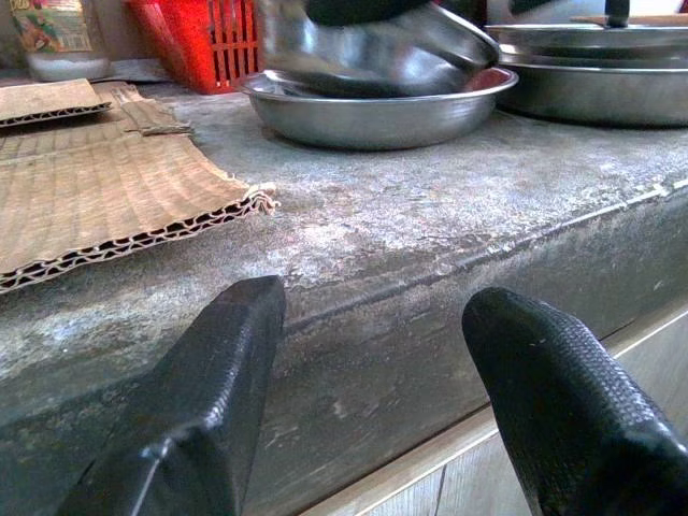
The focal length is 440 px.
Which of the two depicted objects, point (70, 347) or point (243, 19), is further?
point (243, 19)

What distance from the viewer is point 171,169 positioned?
0.183 meters

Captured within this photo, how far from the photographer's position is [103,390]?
90mm

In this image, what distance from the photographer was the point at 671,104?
234 millimetres

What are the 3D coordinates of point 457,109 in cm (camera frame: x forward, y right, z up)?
(20.4, 5.1, 6.9)

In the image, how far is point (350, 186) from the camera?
0.178 meters

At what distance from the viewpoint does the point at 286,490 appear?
0.135m

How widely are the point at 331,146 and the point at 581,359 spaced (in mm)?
177

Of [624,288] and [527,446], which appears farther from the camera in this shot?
[624,288]

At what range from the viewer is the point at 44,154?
21.1cm

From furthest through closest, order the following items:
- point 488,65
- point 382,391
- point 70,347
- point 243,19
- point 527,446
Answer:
point 243,19, point 488,65, point 382,391, point 70,347, point 527,446

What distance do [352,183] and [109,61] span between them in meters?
0.419

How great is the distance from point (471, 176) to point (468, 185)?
0.035ft

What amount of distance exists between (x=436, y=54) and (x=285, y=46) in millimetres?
77

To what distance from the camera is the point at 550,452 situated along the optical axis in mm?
66

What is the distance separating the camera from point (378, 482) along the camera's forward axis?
0.522ft

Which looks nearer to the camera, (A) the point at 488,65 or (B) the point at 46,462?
(B) the point at 46,462

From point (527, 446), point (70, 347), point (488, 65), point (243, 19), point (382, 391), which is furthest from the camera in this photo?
point (243, 19)

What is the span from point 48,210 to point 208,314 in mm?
96

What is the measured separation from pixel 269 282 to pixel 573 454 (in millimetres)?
72

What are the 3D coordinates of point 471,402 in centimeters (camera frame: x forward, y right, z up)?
(16.7, 4.7, -5.5)

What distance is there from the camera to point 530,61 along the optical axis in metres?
0.266

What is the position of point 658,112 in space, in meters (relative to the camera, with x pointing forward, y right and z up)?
(0.238, 0.170, 0.079)
